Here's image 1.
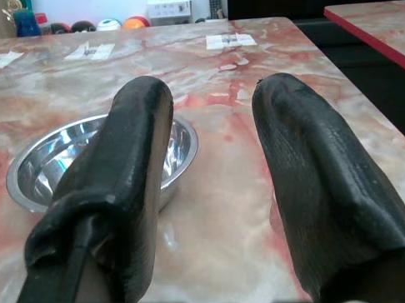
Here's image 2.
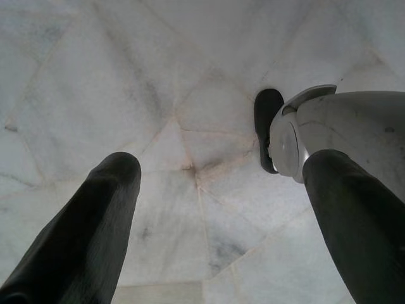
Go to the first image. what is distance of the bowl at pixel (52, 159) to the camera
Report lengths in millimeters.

approximately 301 mm

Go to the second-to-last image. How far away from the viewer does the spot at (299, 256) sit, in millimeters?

approximately 78 mm

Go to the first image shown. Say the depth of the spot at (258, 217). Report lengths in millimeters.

approximately 262 mm

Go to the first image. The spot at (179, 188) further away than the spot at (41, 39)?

no

